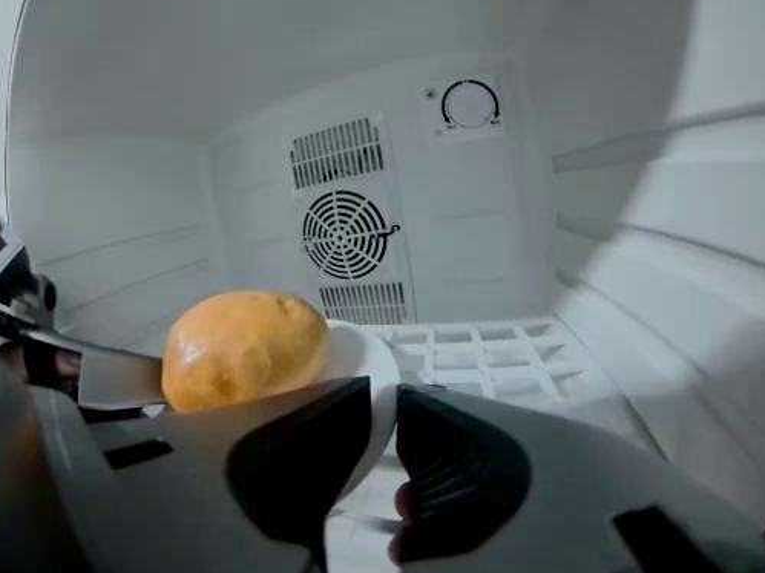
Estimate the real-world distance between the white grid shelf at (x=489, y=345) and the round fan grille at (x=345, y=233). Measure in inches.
It's about 5.7in.

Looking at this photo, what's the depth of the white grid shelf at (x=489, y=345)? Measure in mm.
Looks like 153mm.

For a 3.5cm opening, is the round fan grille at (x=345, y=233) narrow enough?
No.

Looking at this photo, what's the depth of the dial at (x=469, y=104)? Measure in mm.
The dial at (x=469, y=104) sits about 154mm away.

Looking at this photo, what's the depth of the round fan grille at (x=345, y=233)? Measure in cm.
Close to 19.4cm.

